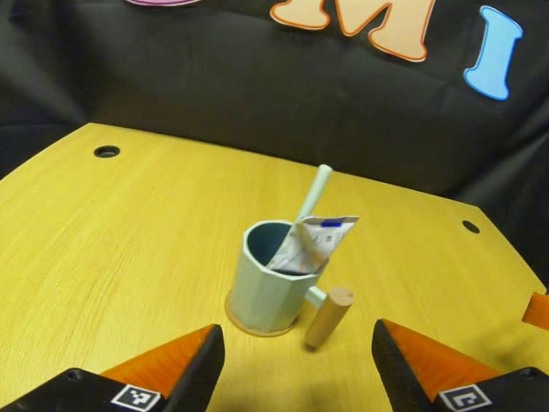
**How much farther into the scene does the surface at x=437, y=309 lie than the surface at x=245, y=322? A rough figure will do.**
about 8cm

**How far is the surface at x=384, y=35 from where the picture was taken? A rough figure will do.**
about 46cm

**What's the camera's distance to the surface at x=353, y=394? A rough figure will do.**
about 23cm

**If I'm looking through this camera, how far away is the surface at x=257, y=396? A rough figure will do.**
about 21cm

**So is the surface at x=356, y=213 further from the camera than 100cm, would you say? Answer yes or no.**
no

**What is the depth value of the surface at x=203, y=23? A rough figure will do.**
about 45cm

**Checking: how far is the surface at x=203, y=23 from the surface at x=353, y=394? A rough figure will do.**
about 69cm

